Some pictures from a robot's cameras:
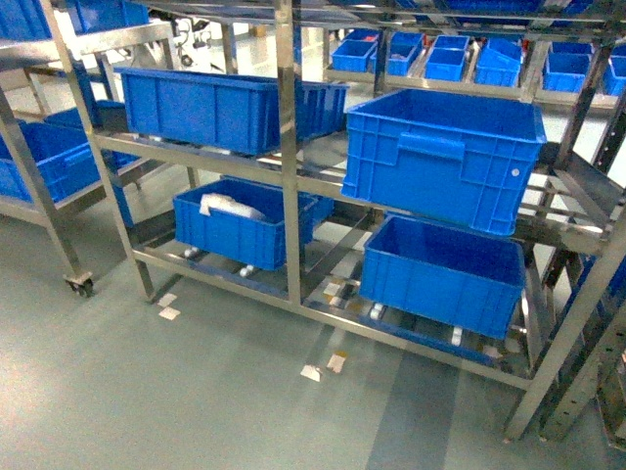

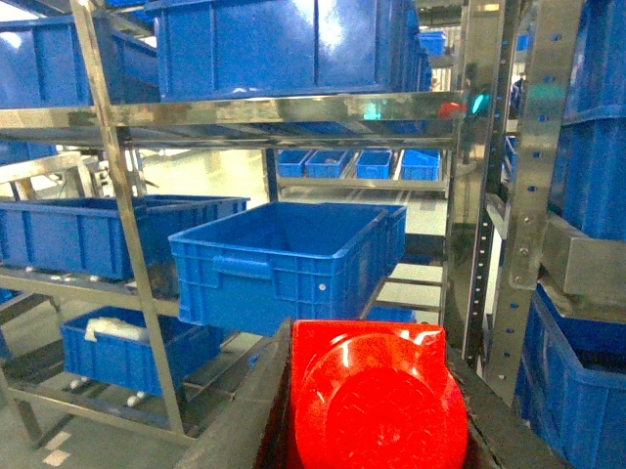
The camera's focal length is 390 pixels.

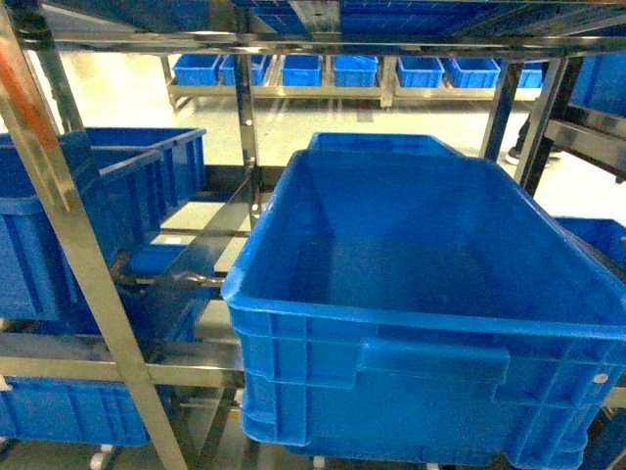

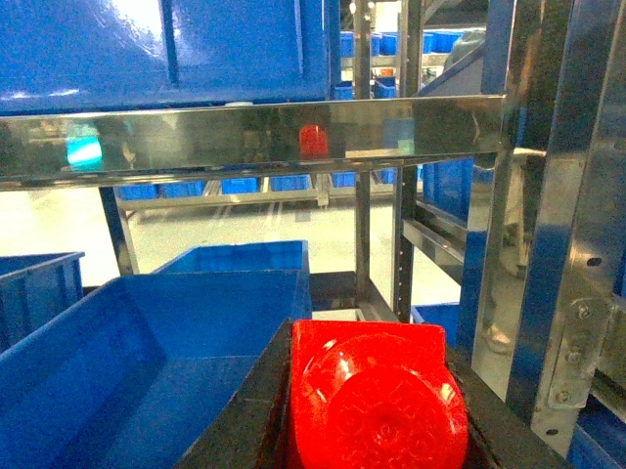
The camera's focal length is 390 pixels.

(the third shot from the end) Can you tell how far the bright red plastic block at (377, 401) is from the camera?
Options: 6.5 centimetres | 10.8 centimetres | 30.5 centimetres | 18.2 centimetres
6.5 centimetres
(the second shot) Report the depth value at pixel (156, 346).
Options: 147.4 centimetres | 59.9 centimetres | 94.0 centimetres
94.0 centimetres
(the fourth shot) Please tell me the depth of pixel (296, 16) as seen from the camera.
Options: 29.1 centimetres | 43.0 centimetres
29.1 centimetres
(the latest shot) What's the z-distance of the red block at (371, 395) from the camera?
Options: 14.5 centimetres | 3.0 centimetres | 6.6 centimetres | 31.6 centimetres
6.6 centimetres
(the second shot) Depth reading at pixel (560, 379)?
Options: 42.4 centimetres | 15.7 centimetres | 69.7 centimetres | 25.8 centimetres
69.7 centimetres
